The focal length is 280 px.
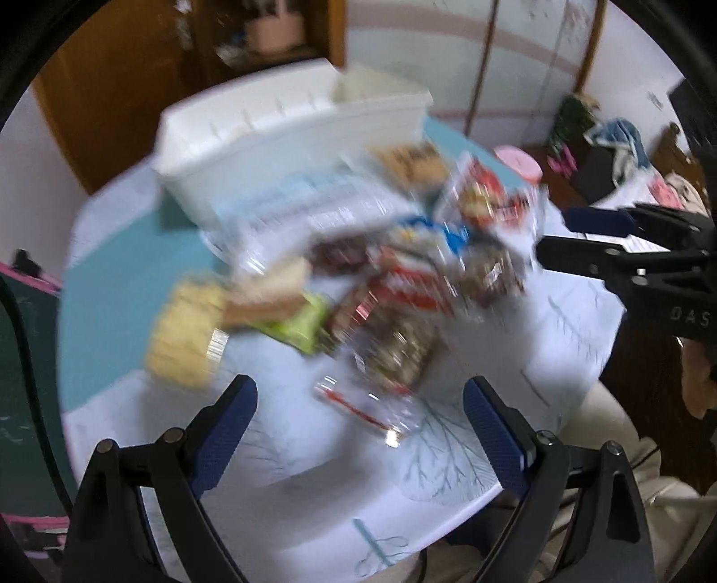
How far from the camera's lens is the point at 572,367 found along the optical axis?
7.53 inches

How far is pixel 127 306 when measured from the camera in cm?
22.1

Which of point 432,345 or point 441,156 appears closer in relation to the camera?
point 432,345

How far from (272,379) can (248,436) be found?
48 millimetres

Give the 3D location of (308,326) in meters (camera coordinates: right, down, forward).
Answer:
(-0.035, 0.016, 0.197)

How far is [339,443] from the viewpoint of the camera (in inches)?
6.78

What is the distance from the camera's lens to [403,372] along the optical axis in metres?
0.18

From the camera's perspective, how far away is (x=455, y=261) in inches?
8.59

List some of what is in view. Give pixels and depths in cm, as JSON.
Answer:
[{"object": "white plastic bin", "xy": [251, 148], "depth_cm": 21.2}, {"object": "small table", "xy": [574, 323], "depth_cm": 21.1}]

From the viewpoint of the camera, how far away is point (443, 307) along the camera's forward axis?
8.17 inches

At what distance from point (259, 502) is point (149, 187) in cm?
45.5

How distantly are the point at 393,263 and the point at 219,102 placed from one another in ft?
1.29

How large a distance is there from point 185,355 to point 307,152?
0.725 ft

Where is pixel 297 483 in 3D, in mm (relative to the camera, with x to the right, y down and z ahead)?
(-41, 123, 158)

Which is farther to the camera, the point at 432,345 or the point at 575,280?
the point at 575,280

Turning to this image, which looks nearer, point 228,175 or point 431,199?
point 228,175

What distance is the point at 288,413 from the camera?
0.18m

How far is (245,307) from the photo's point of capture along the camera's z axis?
0.18 meters
